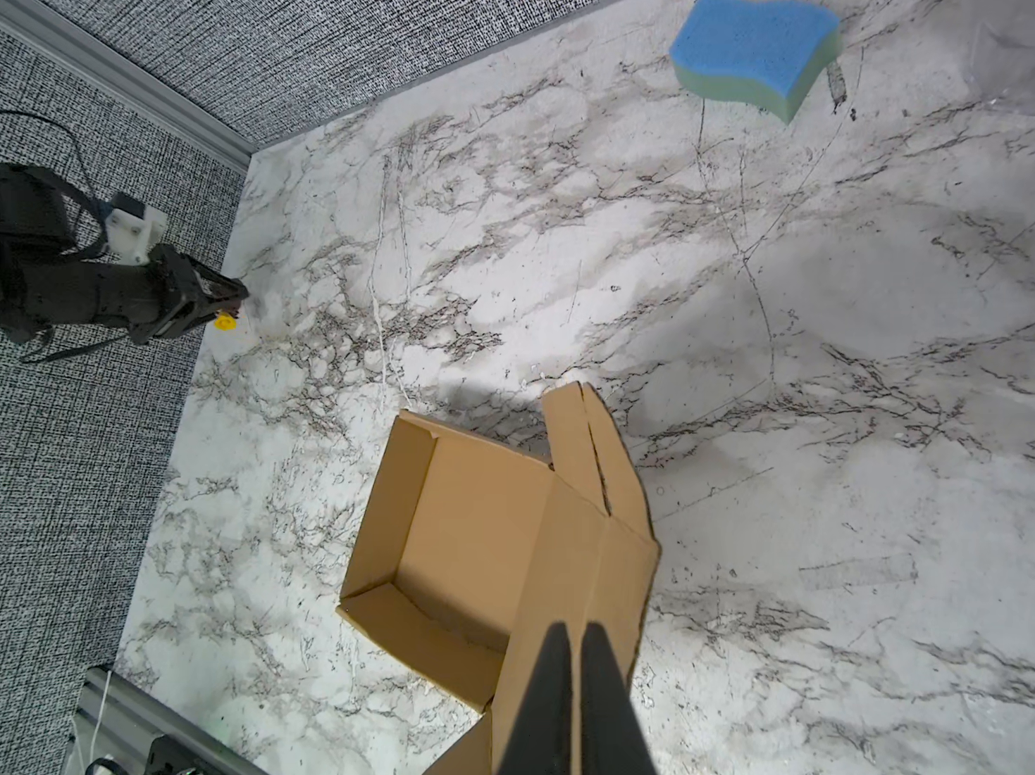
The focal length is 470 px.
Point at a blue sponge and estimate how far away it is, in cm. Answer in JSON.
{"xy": [754, 53], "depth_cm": 33.8}
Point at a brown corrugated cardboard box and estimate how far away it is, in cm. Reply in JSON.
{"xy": [500, 546], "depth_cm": 37.5}
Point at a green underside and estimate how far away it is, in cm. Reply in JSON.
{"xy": [730, 89], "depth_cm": 35.8}
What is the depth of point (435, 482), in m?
0.420
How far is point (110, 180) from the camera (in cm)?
65.8
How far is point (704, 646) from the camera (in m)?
0.294
